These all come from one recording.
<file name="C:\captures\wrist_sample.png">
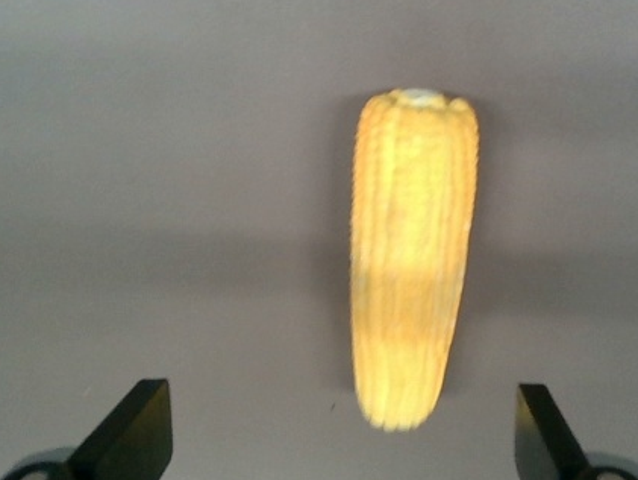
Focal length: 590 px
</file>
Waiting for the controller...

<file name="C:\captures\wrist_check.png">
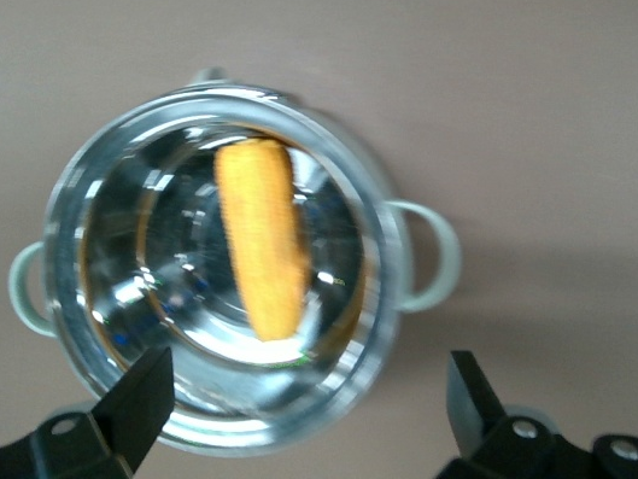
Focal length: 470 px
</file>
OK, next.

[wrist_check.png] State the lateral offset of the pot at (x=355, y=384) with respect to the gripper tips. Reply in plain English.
Looks like 1.8 cm right.

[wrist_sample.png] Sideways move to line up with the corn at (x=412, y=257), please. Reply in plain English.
Approximately 2.2 cm right.

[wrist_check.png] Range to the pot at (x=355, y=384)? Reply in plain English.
Depth: 28.3 cm.

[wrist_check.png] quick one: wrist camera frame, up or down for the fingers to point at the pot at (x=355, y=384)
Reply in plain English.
Down, as the camera sees it.

